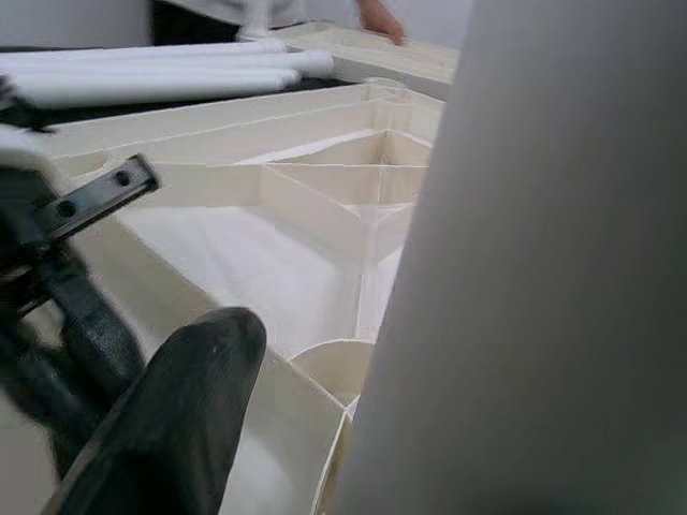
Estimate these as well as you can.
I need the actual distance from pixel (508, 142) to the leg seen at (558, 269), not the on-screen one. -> 2.1 centimeters
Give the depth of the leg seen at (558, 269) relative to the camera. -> 6.8 centimeters
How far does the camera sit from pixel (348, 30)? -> 94.0 centimeters
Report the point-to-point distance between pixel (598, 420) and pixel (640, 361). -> 1.2 centimeters
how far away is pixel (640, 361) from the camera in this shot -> 6.7 centimeters
